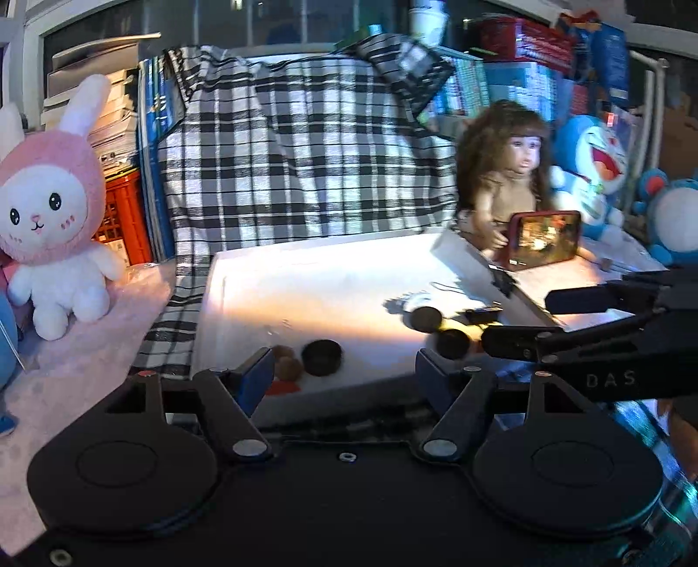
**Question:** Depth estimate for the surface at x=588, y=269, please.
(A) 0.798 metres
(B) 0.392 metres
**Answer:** B

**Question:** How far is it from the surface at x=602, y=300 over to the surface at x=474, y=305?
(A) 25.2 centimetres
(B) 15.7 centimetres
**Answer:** B

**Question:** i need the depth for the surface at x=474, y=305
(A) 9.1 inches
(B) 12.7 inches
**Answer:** B

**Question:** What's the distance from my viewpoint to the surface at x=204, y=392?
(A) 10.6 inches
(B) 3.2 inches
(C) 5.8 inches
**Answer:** B

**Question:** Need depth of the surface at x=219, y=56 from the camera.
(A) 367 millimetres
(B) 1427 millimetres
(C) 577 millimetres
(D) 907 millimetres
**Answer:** A

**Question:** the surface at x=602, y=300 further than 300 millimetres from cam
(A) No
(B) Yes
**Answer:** A

